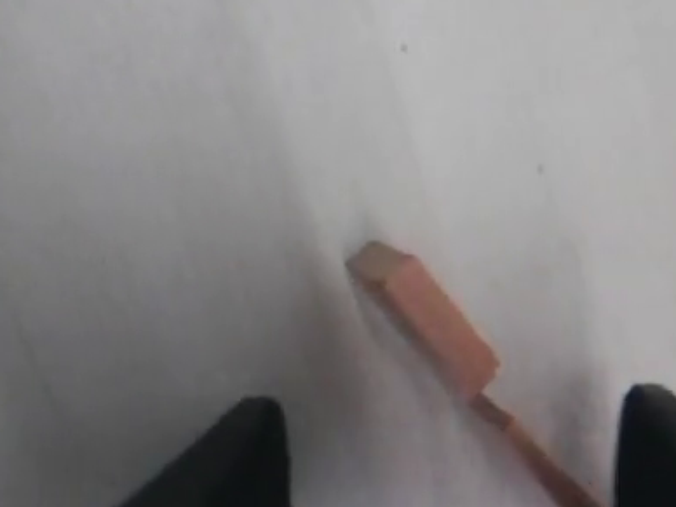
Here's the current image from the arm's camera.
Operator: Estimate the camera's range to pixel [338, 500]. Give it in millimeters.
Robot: Its depth is about 134 millimeters.
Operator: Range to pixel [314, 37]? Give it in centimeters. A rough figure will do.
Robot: Its depth is about 13 centimeters.
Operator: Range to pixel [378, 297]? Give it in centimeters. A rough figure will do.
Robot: The depth is 13 centimeters.
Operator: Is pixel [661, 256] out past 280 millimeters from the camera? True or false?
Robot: False.
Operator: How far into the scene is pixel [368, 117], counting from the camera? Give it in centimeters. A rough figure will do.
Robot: It's roughly 13 centimeters from the lens.
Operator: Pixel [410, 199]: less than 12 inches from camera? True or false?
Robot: True.
